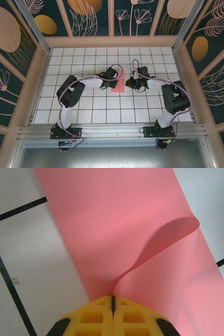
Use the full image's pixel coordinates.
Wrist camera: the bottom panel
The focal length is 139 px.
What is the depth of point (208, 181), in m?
0.112
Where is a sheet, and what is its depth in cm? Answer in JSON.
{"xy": [105, 220], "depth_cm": 10.1}
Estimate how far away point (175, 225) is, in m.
0.105
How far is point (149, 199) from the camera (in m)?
0.106
